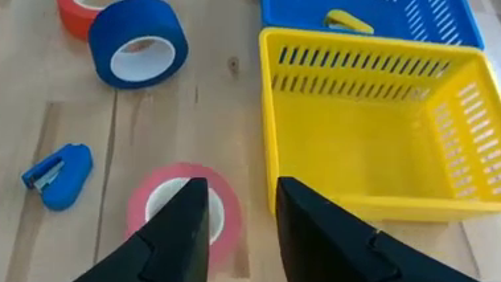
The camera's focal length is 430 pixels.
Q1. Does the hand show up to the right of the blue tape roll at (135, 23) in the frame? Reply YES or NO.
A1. YES.

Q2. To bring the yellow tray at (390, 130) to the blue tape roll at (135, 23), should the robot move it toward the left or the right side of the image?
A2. left

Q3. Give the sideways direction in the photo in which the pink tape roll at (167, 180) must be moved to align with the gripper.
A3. right

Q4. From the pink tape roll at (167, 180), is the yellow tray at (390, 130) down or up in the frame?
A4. up

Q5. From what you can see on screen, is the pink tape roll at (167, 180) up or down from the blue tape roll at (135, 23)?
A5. down

